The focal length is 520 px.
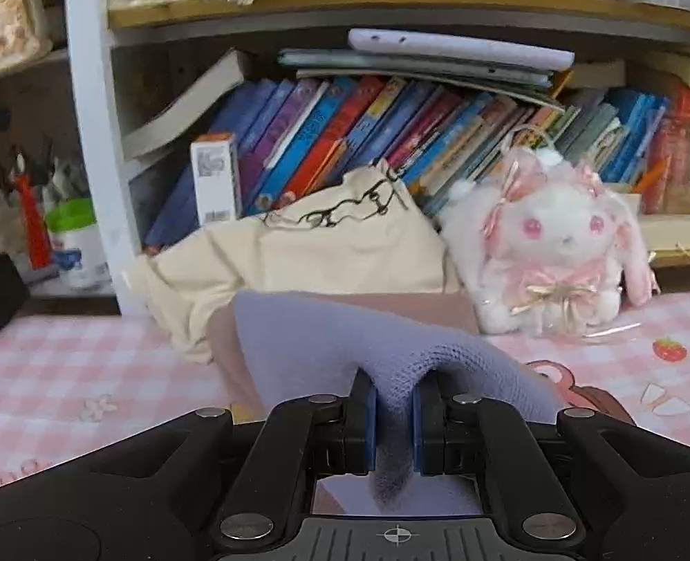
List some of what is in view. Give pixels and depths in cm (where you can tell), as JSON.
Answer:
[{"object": "pink checked mat", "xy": [53, 396], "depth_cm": 42.7}, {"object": "bookshelf", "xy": [468, 9], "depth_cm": 43.2}, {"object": "dusty pink band", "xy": [233, 362]}, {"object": "white plush rabbit", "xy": [558, 251], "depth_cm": 43.4}, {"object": "strawberry", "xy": [668, 348], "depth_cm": 42.9}, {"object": "cream cloth bag", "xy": [323, 251], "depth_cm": 51.1}]

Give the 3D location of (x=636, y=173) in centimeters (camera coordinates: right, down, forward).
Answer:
(35.0, -12.7, 54.5)

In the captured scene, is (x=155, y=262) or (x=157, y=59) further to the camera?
(x=157, y=59)

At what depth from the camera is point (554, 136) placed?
21.29 inches

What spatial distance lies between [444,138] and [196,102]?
269 millimetres

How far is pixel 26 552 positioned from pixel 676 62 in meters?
0.707

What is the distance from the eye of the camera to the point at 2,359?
481 mm

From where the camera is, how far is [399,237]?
0.509m

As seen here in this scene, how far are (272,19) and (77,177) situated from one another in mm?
360

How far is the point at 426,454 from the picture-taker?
0.096m

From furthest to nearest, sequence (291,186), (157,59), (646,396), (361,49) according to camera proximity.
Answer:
1. (157,59)
2. (291,186)
3. (361,49)
4. (646,396)

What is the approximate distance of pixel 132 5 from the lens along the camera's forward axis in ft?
1.408

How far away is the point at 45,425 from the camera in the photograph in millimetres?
390

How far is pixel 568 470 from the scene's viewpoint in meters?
0.081

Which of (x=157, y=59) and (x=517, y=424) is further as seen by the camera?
(x=157, y=59)

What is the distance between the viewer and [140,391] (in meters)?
0.437

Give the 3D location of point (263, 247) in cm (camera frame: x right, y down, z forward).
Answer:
(-8.1, -3.2, 51.0)

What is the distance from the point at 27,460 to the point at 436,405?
1.289 ft
